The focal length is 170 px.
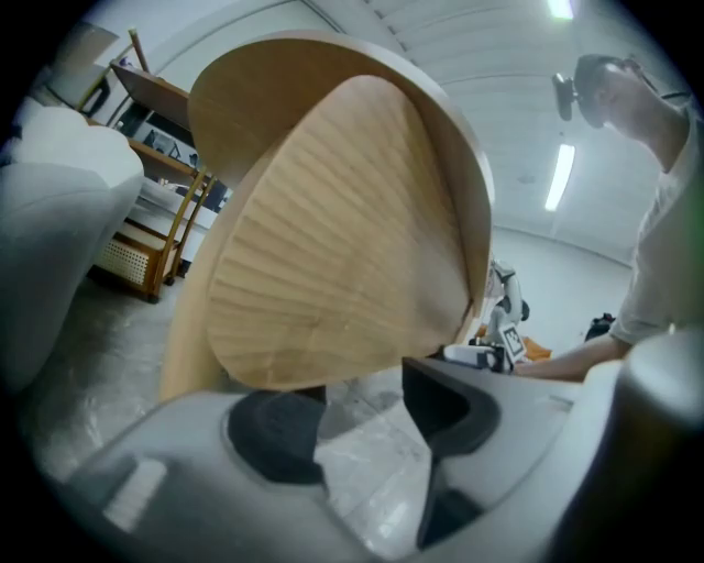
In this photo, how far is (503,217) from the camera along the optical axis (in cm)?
267.2

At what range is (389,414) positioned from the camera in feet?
1.501

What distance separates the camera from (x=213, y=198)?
792 millimetres

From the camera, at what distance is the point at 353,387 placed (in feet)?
1.783

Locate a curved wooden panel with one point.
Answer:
(341, 254)

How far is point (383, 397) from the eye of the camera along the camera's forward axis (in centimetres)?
54.8

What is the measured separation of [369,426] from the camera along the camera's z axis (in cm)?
37.5
